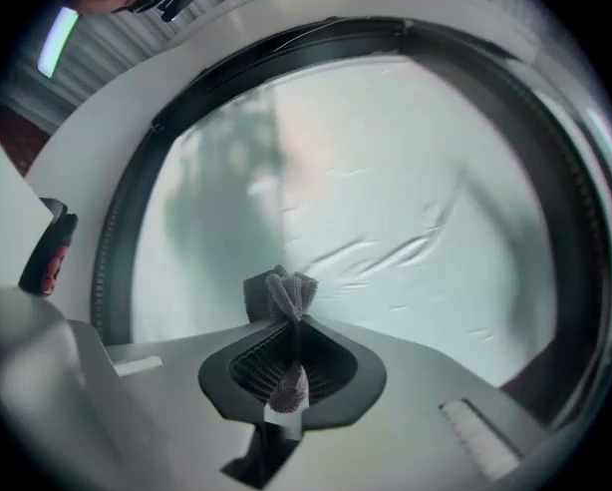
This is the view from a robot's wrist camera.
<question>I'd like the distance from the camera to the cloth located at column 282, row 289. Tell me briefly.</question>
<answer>Maybe 10.7cm.</answer>
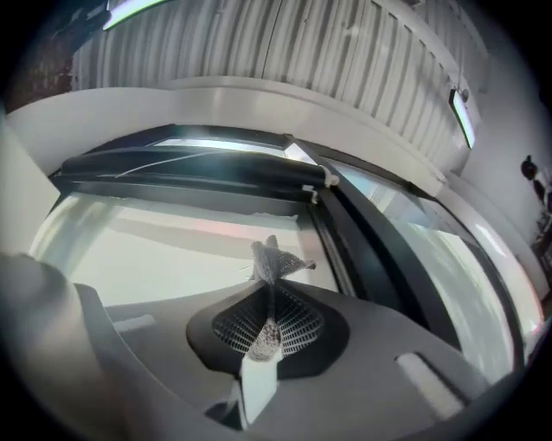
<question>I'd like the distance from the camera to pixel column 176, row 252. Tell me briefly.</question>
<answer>Maybe 17.4cm.</answer>
